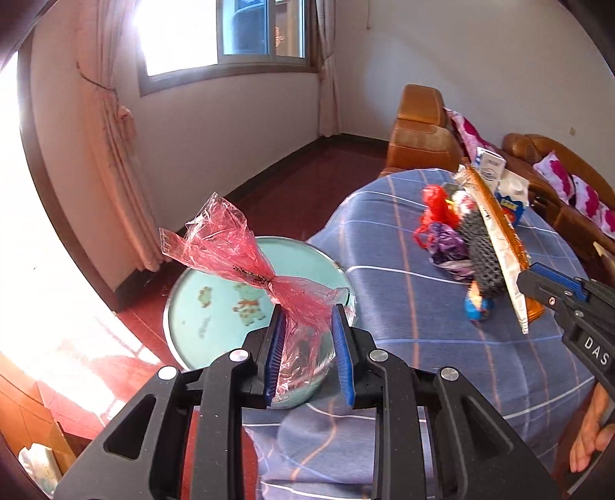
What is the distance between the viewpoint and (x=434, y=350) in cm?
19.0

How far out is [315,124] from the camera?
223.6 centimetres

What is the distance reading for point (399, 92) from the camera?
6.381 feet

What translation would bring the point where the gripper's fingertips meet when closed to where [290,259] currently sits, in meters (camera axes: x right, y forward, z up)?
(-0.025, 0.211, 0.025)

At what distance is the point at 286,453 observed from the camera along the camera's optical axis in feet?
0.651

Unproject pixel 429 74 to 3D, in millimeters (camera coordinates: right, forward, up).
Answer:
(1245, 1666, 1818)

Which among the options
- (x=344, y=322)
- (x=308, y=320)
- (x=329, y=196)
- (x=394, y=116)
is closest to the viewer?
(x=344, y=322)

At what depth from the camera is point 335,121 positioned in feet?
7.538

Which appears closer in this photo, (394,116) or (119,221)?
(119,221)

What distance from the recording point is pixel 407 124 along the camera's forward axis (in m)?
1.081

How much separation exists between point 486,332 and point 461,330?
0.040 m

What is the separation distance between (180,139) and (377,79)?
210.6cm

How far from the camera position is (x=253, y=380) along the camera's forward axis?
69 mm

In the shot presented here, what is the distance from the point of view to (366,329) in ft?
0.751

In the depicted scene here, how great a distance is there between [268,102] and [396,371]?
183.7 cm

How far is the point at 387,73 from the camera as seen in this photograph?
1.851 m

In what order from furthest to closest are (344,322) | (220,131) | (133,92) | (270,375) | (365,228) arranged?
(220,131)
(133,92)
(365,228)
(344,322)
(270,375)

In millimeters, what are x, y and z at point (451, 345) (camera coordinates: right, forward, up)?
(144, 192, -93)

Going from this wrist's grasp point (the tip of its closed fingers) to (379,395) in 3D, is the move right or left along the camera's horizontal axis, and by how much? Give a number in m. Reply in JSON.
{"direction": "right", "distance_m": 0.023}

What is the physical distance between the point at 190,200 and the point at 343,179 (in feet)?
3.964

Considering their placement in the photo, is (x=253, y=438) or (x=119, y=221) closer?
(x=253, y=438)

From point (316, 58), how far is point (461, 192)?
235.3 centimetres

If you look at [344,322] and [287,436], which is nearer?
[344,322]

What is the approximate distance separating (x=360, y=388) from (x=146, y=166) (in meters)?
1.173

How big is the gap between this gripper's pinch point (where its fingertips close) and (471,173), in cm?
16.3

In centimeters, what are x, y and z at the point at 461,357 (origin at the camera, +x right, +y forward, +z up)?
(15.1, 18.0, -10.3)

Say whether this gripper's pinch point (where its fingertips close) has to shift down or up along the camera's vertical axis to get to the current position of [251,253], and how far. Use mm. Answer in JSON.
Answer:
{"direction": "up", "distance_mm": 34}
